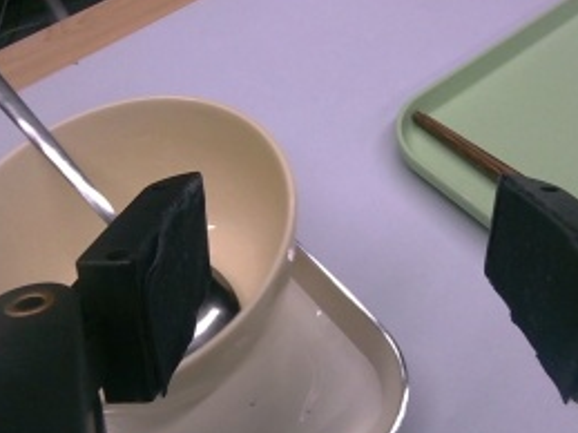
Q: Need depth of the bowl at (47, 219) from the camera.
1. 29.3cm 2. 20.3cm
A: 2
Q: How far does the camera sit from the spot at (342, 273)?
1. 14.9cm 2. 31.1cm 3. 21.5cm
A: 3
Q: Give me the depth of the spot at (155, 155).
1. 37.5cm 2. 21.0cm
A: 2
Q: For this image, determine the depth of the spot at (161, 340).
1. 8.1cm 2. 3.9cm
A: 1
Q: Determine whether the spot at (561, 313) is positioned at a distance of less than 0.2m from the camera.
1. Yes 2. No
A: 1
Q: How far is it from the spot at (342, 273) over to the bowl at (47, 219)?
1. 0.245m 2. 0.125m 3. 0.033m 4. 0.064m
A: 2
